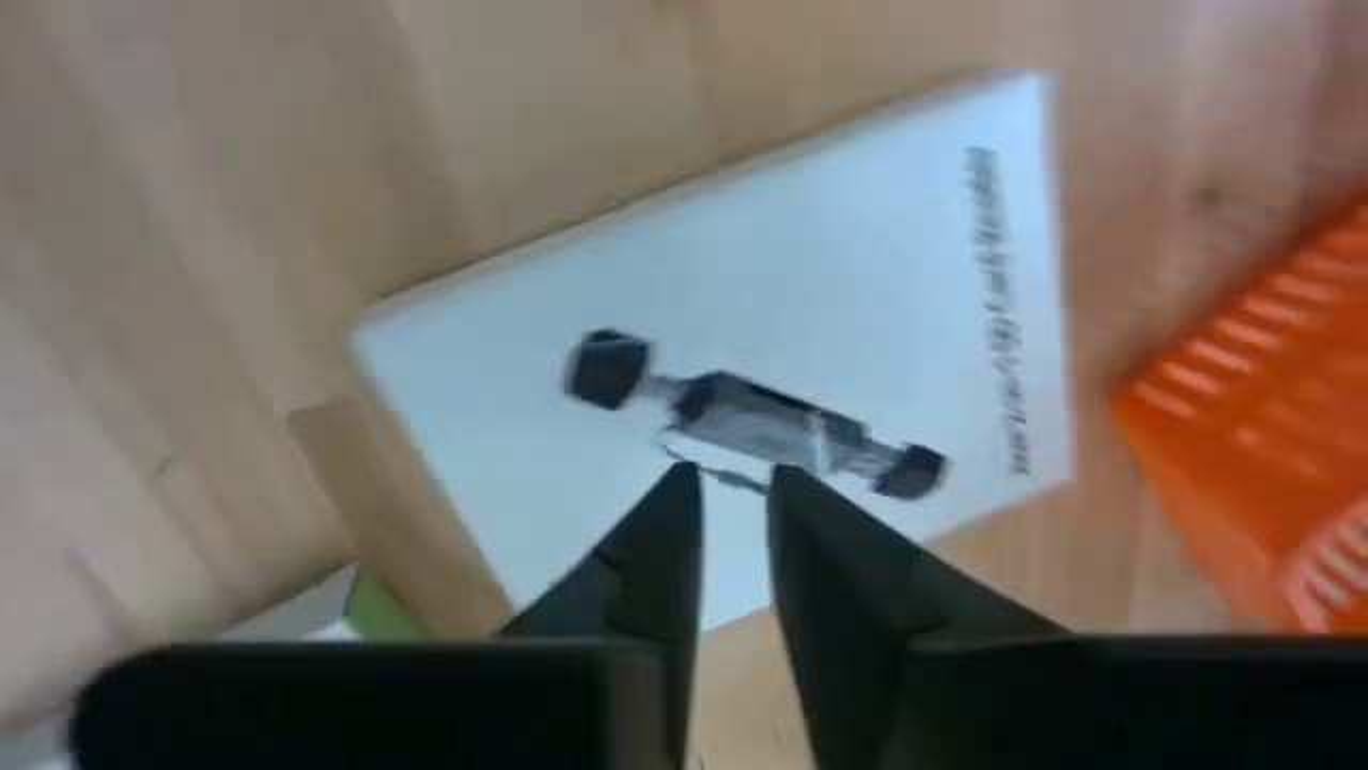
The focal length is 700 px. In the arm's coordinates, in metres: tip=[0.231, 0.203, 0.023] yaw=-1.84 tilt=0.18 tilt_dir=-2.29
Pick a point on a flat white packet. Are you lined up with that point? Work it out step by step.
Flat white packet: pixel (791, 321)
Spot straight below the gripper: (714, 425)
Offset right in the image ≈ 0.014 m
Offset up in the image ≈ 0.020 m
Image right, in the arm's axes = (cos(yaw), sin(yaw)) = (cos(-1.84), sin(-1.84)) = (-0.266, -0.964)
Image up, in the arm's axes = (-sin(yaw), cos(yaw)) = (0.964, -0.266)
Move = offset right × image right + offset up × image up = 0.014 × (-0.266, -0.964) + 0.020 × (0.964, -0.266) = (0.016, -0.019) m
Goal = tip + move = (0.231, 0.203) + (0.016, -0.019) = (0.247, 0.184) m
Length of the move = √(0.016² + (-0.019)²) = 0.025 m
Lined up (within 0.02 m)? 0.025 ≥ 0.02, so no
